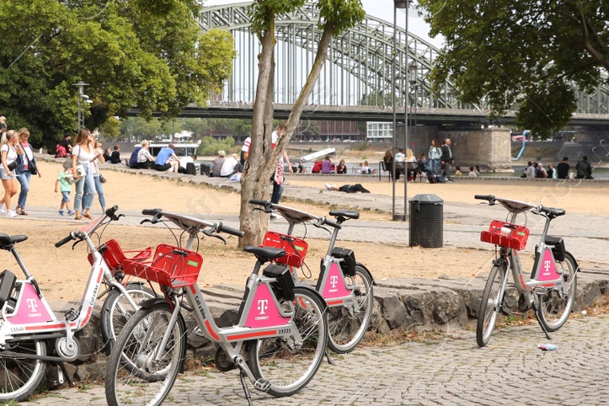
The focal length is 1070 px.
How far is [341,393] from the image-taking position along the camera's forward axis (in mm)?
6544

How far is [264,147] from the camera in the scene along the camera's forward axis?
1308 cm

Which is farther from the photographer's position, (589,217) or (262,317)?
(589,217)

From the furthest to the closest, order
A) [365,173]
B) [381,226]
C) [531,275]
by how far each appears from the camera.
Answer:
[365,173]
[381,226]
[531,275]

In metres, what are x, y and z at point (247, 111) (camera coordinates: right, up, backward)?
(-4.00, 6.37, -74.20)

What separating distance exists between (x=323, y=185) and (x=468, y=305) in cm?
2458

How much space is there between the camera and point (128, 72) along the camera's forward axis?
5016cm

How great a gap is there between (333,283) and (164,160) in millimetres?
30591

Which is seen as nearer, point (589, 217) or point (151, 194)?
point (589, 217)

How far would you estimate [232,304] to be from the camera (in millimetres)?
7112

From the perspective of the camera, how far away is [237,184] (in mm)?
29432

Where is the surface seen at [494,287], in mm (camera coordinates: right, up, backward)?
(1444, -643, -8302)

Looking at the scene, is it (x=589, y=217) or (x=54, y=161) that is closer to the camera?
(x=589, y=217)

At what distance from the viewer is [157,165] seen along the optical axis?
124 feet

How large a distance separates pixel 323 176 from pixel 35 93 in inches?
547

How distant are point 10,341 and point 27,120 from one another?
45054mm

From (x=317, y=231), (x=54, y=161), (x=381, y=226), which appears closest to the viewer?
(x=317, y=231)

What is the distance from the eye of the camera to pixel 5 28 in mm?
49049

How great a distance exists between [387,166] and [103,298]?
40.3m

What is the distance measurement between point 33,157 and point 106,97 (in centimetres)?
3068

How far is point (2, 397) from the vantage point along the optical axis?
6.03m

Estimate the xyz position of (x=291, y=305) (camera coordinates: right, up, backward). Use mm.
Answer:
(-84, -652, -6892)

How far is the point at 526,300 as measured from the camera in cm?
876
